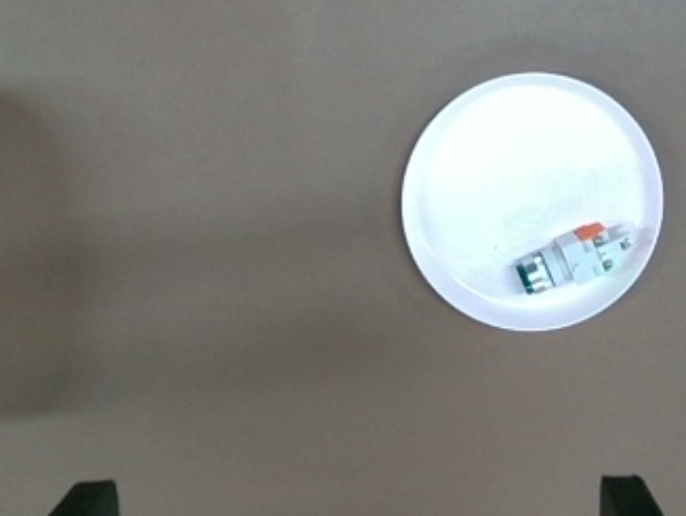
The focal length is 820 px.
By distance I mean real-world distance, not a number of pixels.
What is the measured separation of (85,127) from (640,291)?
42.6cm

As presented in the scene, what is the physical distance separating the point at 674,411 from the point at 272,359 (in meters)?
0.30

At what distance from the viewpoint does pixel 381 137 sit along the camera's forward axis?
1.925 ft

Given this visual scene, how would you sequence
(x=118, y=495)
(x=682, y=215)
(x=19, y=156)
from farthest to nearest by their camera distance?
(x=118, y=495) > (x=19, y=156) > (x=682, y=215)

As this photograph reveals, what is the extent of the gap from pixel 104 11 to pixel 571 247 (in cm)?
37.5

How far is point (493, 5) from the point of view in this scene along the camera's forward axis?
1.830 ft

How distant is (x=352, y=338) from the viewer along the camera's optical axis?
0.62m

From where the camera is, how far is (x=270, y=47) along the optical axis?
583 mm

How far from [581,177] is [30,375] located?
1.456ft

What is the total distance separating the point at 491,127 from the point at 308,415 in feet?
0.85

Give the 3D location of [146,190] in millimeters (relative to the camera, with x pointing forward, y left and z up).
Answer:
(616, 144, 51)

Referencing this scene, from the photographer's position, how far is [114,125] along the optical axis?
608 mm

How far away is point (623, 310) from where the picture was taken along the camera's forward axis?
0.59 m

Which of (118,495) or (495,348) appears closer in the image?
(495,348)

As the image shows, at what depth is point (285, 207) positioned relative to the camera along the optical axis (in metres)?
0.61

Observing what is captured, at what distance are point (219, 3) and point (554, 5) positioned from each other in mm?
238

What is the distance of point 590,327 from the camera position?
596 millimetres

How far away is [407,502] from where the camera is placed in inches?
25.25

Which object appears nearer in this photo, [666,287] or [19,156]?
[666,287]

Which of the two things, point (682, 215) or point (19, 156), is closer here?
point (682, 215)

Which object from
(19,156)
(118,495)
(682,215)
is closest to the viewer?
(682,215)

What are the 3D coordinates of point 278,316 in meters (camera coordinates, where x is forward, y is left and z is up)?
(0.623, 0.047, -0.043)

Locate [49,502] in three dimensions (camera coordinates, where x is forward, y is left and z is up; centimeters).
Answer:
(67.5, 22.9, -19.0)
